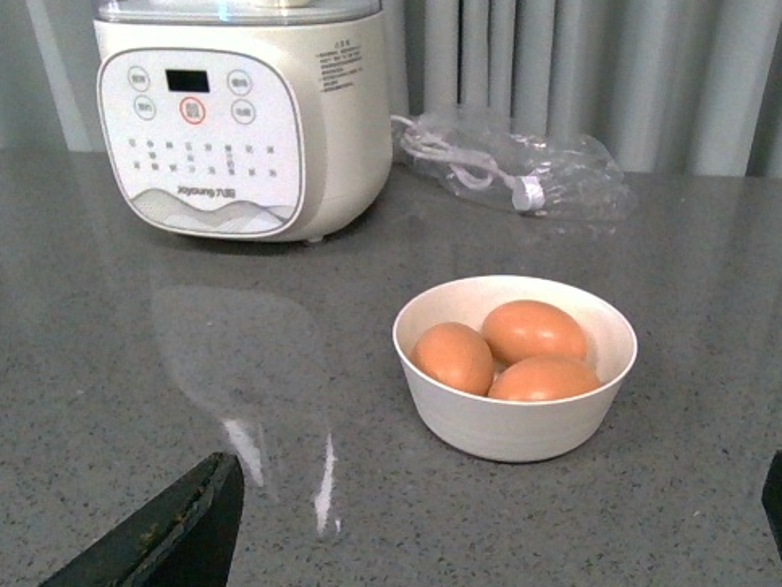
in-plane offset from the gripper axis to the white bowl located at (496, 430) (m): right by 0.017, down by 0.112
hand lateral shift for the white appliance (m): left by 0.141
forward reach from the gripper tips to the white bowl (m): 0.147
